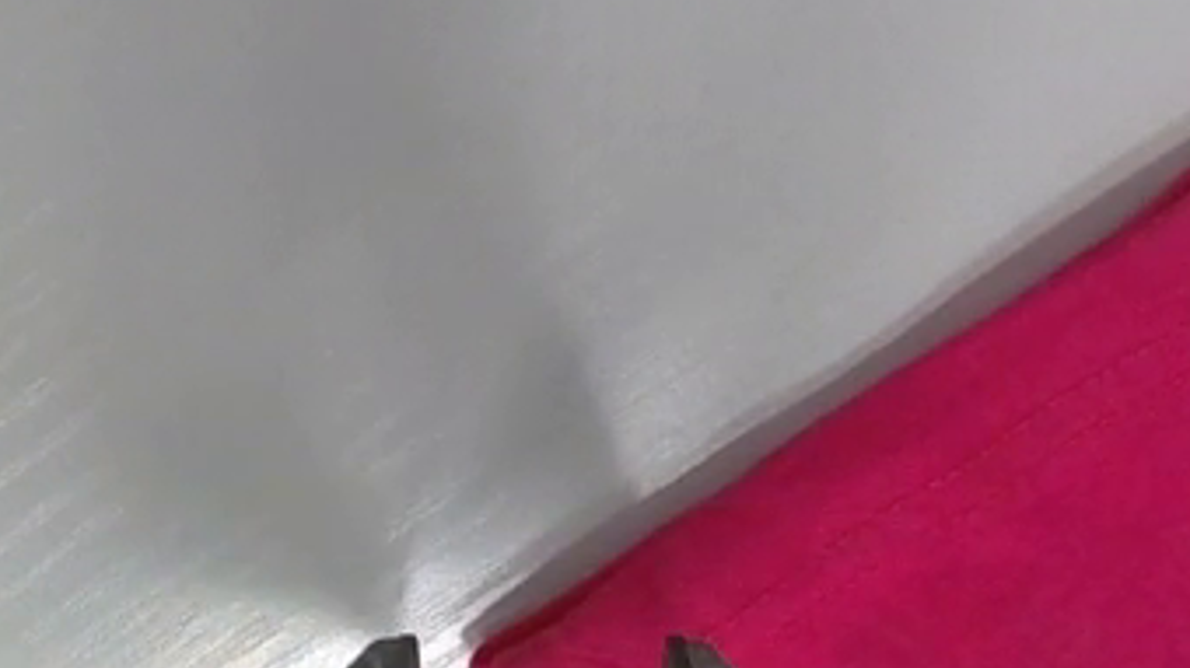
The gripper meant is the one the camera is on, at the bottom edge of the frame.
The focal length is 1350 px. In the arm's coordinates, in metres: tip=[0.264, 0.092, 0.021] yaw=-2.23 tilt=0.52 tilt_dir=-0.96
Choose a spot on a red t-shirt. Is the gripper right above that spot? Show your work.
Red t-shirt: pixel (1174, 540)
Going straight down, the gripper lands at: (510, 615)
Offset right in the image ≈ 0.085 m
Offset up in the image ≈ 0.004 m
Image right, in the arm's axes = (cos(yaw), sin(yaw)) = (cos(-2.23), sin(-2.23)) = (-0.612, -0.790)
Image up, in the arm's axes = (-sin(yaw), cos(yaw)) = (0.790, -0.612)
Move = offset right * image right + offset up * image up = 0.085 * (-0.612, -0.790) + 0.004 * (0.790, -0.612) = (-0.049, -0.070) m
New position = tip + move = (0.264, 0.092) + (-0.049, -0.070) = (0.215, 0.022) m
Distance to move = sqrt((-0.049)^2 + (-0.070)^2) = 0.085 m
Lined up (within 0.02 m)? 0.085 >= 0.02, so no
